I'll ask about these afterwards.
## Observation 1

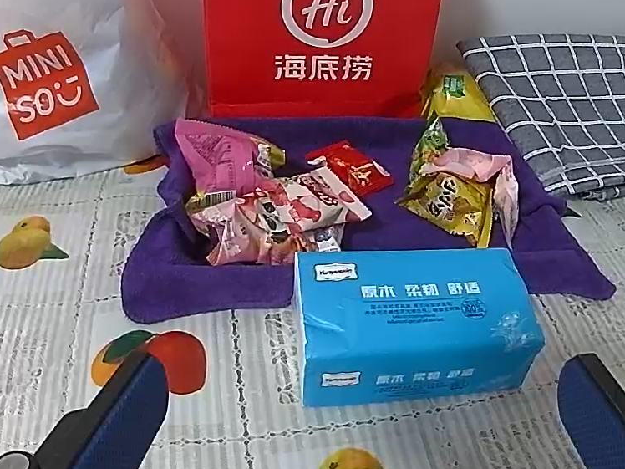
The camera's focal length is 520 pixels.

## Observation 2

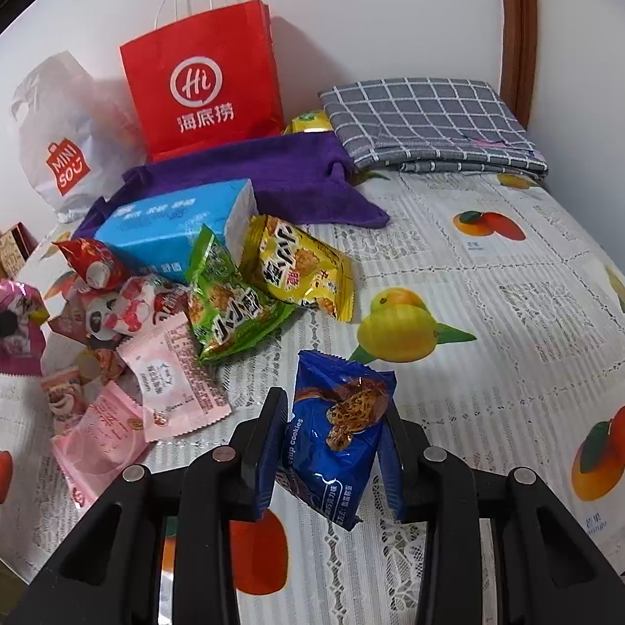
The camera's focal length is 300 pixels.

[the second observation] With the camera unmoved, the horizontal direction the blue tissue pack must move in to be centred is right.
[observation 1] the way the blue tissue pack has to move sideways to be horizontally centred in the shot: left.
